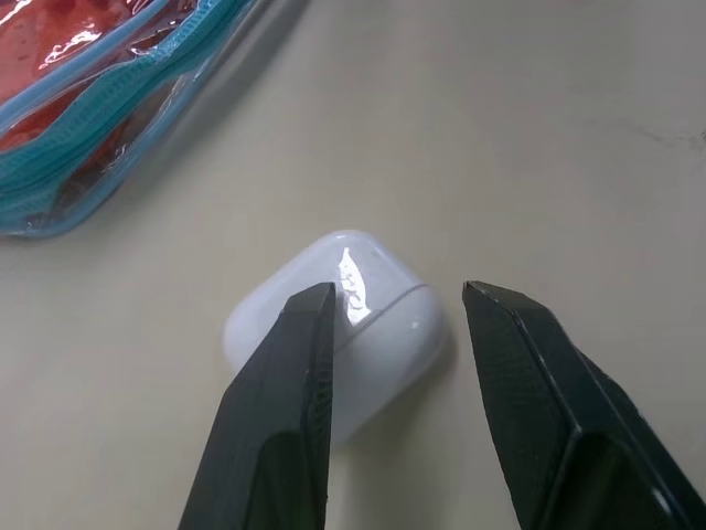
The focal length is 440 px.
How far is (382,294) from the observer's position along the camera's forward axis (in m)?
0.10

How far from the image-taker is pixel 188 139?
0.18 meters

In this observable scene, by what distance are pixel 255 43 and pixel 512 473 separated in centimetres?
19.4

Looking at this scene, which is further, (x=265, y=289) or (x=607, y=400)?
(x=265, y=289)

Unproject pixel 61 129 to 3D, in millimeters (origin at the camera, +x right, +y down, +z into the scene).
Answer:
(-96, -45, 141)

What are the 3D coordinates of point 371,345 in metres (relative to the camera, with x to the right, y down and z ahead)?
(0.004, 0.017, 0.097)

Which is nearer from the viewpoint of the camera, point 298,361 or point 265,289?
point 298,361

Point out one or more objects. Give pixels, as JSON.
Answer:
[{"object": "white earbud case", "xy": [340, 326]}]

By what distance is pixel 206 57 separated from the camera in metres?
0.17

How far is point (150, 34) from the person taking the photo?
0.530 feet

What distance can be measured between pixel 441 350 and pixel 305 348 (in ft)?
0.16

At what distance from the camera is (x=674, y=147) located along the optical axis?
0.439 ft

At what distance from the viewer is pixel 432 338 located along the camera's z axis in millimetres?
98

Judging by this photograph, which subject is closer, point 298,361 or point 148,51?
point 298,361

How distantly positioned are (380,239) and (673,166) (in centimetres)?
9.3

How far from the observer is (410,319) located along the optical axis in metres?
0.10

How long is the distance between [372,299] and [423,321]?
0.044 feet

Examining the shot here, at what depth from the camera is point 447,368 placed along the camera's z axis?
0.352 feet
